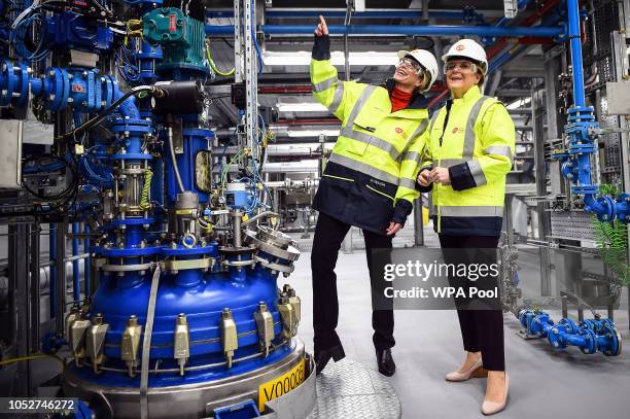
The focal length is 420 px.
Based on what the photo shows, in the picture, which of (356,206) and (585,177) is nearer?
(356,206)

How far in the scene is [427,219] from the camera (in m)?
7.87

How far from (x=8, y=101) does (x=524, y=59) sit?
16.7 ft

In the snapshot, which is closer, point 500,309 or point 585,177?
point 500,309

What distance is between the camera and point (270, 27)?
3.68 metres

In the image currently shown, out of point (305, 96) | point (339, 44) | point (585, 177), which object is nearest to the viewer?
point (585, 177)

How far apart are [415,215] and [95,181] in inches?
193

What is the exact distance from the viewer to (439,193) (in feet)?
6.30

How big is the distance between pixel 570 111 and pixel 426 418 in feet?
6.78

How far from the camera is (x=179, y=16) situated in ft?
5.60

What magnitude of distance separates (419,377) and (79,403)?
145 cm

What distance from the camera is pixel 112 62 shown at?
2.08 m

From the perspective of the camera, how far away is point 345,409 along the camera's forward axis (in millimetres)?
1678

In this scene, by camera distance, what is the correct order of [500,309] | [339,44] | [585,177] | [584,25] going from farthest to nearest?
[339,44] > [584,25] > [585,177] > [500,309]

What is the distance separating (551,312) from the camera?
3203 mm

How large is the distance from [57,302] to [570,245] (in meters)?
3.88

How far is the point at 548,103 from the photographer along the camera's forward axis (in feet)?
12.6

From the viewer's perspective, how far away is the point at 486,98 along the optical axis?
1.83 m

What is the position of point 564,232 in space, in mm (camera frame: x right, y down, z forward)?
(1898, 172, 3211)

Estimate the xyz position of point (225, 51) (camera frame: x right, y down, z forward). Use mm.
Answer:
(-1032, -1825, 4895)

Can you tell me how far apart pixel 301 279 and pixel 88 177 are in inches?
115

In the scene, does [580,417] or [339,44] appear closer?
[580,417]

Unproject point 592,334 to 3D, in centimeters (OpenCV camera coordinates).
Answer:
(141, 63, 215)
